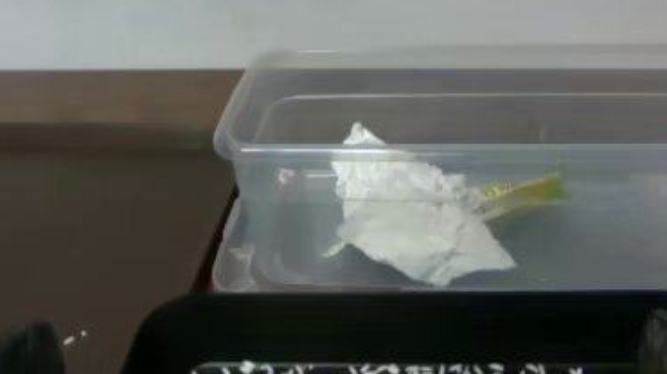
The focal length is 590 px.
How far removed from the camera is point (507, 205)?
0.33m

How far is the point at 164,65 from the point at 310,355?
0.43m

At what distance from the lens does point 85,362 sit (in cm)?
30.0

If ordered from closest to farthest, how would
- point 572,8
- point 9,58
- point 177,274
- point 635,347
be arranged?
point 635,347 → point 177,274 → point 572,8 → point 9,58

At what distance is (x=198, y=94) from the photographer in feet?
1.86

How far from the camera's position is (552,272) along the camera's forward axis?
33.5 cm

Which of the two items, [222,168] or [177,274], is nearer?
[177,274]

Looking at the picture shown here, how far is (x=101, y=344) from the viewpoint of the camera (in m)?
0.31

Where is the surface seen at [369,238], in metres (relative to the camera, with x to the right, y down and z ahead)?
(0.020, 0.027, 0.318)

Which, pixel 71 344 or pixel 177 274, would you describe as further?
pixel 177 274

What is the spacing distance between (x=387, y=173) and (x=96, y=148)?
0.29 metres

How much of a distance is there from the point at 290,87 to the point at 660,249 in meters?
0.25

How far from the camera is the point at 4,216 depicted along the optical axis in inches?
16.05

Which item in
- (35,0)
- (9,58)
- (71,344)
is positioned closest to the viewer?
(71,344)

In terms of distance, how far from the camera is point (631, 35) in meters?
0.55

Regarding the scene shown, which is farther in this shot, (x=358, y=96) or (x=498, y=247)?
(x=358, y=96)

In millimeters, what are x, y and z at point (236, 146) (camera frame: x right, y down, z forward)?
(-48, -20, 291)

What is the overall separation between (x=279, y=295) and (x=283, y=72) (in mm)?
145

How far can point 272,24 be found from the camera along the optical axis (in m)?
0.58

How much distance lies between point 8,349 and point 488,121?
0.34 metres

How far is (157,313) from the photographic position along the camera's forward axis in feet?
0.93

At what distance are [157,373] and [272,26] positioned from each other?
0.39 meters

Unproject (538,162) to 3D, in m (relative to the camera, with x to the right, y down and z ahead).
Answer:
(0.108, -0.013, 0.307)
